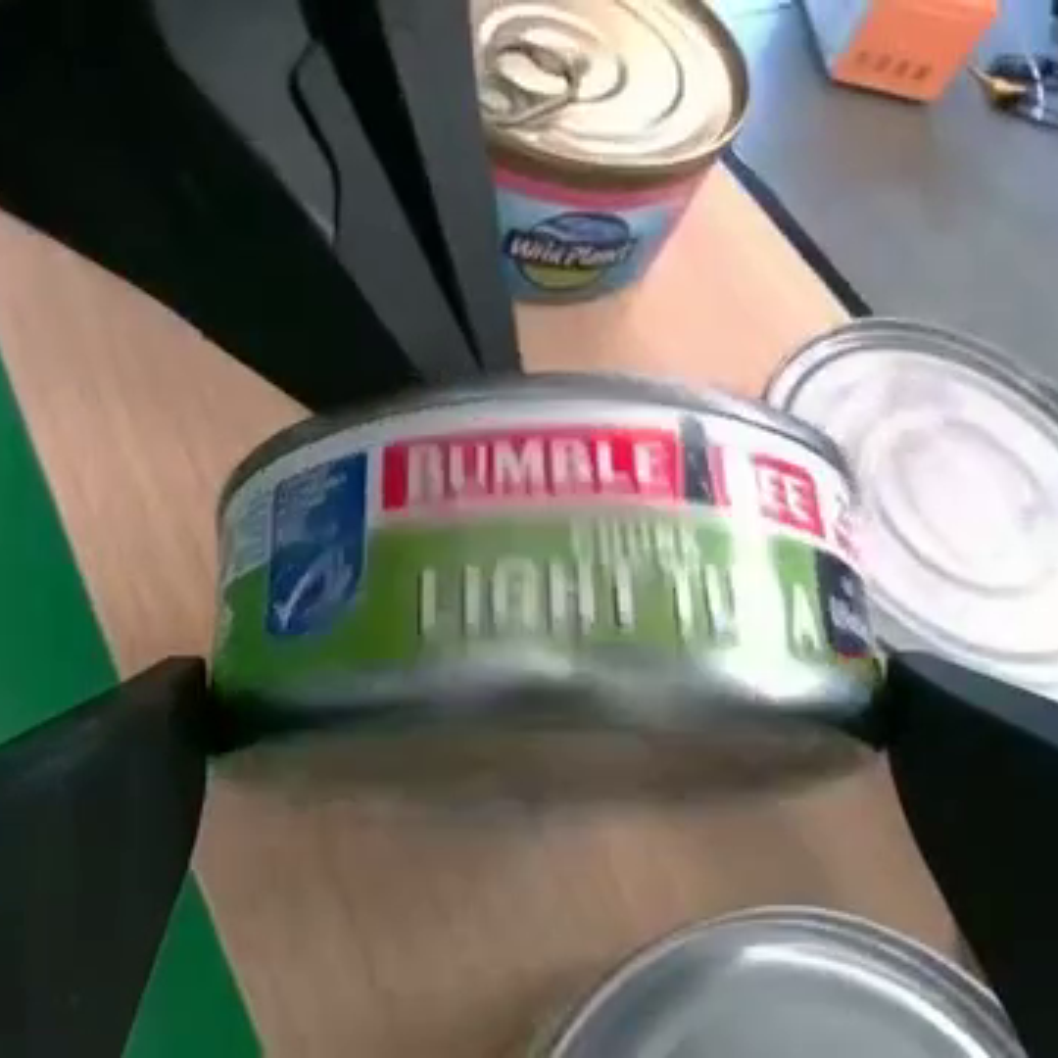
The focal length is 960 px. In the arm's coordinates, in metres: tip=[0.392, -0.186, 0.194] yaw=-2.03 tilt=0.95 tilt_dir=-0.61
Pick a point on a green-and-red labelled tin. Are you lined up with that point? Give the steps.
Green-and-red labelled tin: at (536, 601)
Spot straight below the gripper: (554, 693)
Gap right in the image ≈ -0.010 m
Gap up in the image ≈ -0.003 m
Image right, in the arm's axes = (cos(yaw), sin(yaw)) = (cos(-2.03), sin(-2.03)) = (-0.443, -0.896)
Image up, in the arm's axes = (-sin(yaw), cos(yaw)) = (0.896, -0.443)
Move = gap right × image right + gap up × image up = -0.010 × (-0.443, -0.896) + (-0.003) × (0.896, -0.443) = (0.002, 0.010) m
New position = tip + move = (0.392, -0.186) + (0.002, 0.010) = (0.394, -0.176) m
Length of the move = √(0.002² + 0.010²) = 0.010 m
Lined up (within 0.02 m)? 0.010 < 0.02, so yes
